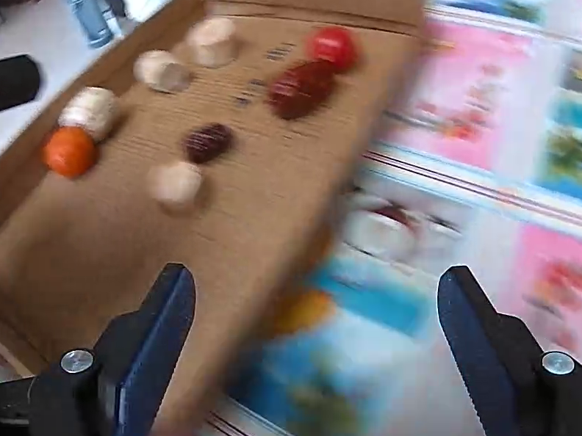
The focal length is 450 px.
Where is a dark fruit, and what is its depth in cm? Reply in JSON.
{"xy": [209, 141], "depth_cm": 23.7}
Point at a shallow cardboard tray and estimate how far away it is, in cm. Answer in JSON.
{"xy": [45, 257], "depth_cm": 21.9}
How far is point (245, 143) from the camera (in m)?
0.251
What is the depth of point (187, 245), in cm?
20.9
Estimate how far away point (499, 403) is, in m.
0.069
